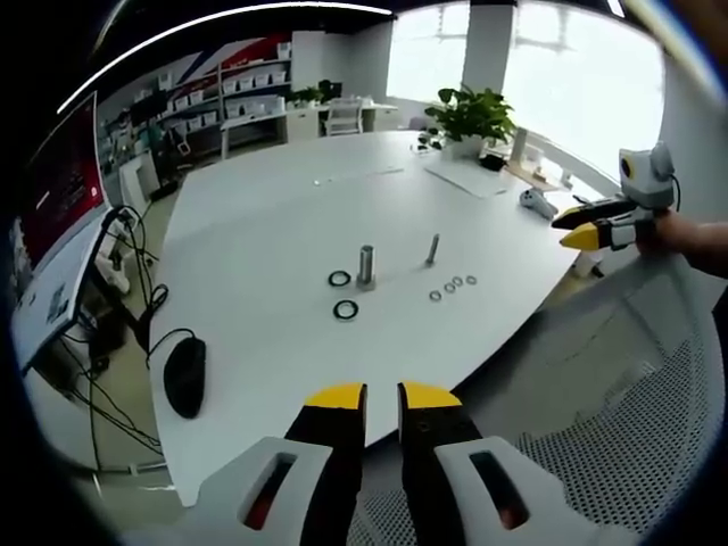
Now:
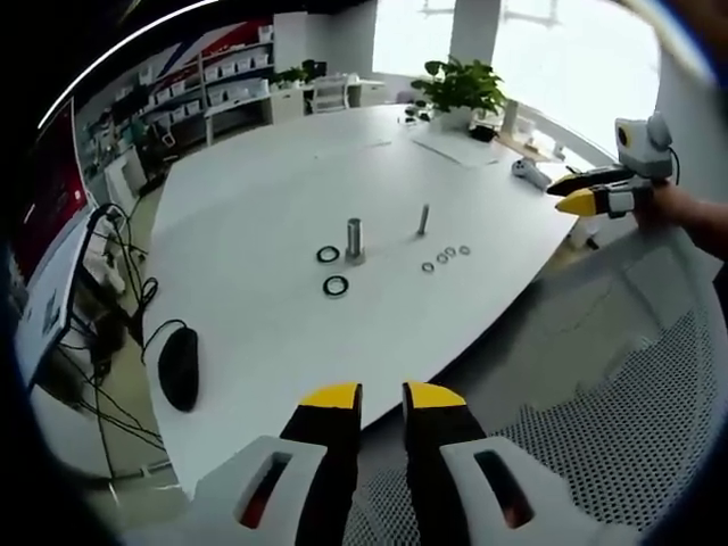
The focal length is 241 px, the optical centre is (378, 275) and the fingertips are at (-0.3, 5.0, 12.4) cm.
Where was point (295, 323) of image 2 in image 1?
[303, 343]
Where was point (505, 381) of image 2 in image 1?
[507, 406]
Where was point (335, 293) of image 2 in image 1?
[345, 317]
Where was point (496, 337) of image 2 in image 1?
[499, 365]
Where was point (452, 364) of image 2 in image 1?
[455, 389]
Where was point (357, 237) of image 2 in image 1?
[369, 264]
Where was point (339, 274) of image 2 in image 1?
[350, 299]
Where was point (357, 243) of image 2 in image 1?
[369, 270]
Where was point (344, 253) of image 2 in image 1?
[355, 278]
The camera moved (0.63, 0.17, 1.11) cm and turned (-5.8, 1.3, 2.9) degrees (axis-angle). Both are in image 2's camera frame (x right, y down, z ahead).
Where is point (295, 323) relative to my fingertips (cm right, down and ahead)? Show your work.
In image 1: (303, 343)
Lens distortion: small
With the camera's turn undone = (303, 343) rotated by (5.8, -1.3, -2.9) degrees = (302, 321)
Shift in x = 302 − 295 = 7 px, too small to triangulate
Depth ≈ 28.7 cm
Right of the camera ≈ -10.5 cm
Down from the camera ≈ 6.0 cm
From the fingertips = (right, down, depth) − fingertips = (-10.5, 6.0, 28.7) − (-0.3, 5.0, 12.4) = (-10.2, 1.0, 16.3) cm
Between the fingers? no
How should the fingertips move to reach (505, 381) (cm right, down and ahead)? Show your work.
In image 1: (507, 406)
Lens distortion: too large to triangulate
Depth ≈ 24.3 cm
Right of the camera ≈ 15.5 cm
Down from the camera ≈ 12.9 cm
From the fingertips = (right, down, depth) − fingertips = (15.5, 12.9, 24.3) − (-0.3, 5.0, 12.4) = (15.8, 7.9, 11.9) cm
Between the fingers? no
